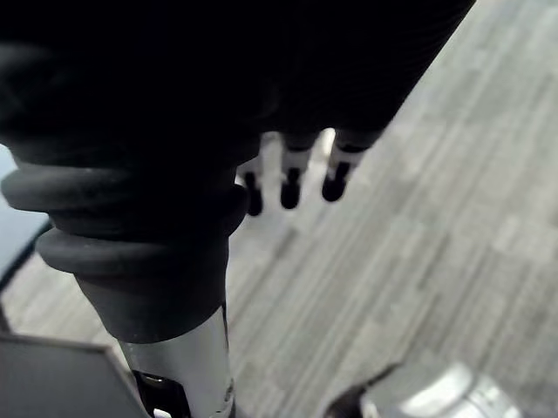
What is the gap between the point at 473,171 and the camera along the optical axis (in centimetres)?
54.8

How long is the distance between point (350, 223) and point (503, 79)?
487 mm

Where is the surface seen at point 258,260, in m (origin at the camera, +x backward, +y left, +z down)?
(-0.678, 0.038, 0.113)

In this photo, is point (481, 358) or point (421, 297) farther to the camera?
point (421, 297)

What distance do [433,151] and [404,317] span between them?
0.378 m

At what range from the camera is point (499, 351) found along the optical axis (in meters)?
0.437

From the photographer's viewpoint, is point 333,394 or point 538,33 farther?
point 538,33

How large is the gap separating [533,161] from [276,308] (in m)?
0.601

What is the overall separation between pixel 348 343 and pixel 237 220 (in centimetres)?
54.3

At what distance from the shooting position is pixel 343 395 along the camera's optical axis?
0.482 metres

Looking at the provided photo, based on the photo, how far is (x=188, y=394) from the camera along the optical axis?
0.417 ft

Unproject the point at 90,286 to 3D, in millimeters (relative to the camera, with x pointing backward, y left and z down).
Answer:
(-60, 42, 16)

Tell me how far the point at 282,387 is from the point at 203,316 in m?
0.539

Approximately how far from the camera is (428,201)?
1.899 feet

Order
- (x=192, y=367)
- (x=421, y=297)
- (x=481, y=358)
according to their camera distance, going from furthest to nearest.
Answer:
1. (x=421, y=297)
2. (x=481, y=358)
3. (x=192, y=367)

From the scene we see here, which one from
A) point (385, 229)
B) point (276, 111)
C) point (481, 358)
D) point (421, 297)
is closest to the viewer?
point (276, 111)

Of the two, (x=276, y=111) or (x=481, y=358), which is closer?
(x=276, y=111)

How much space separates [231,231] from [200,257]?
1.1cm

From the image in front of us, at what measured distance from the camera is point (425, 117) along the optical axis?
2.133 feet

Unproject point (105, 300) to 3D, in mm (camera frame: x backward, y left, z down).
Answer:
(-62, 40, 20)

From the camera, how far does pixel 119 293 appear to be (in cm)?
6.0

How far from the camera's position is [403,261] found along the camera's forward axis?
569 millimetres

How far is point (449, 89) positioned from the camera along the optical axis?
65.7cm
